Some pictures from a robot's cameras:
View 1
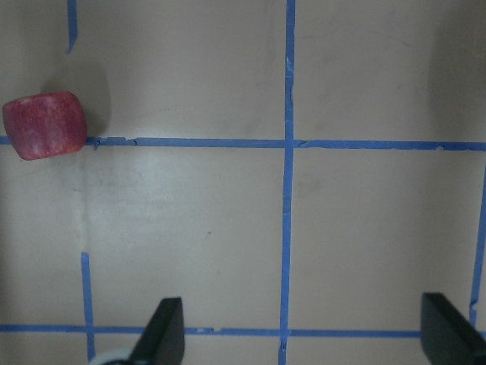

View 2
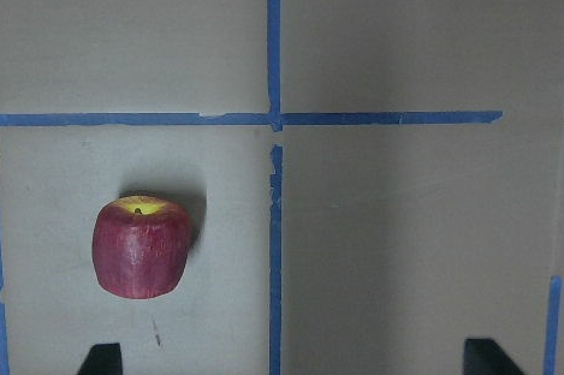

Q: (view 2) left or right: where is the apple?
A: Left.
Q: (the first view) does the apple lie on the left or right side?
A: Left.
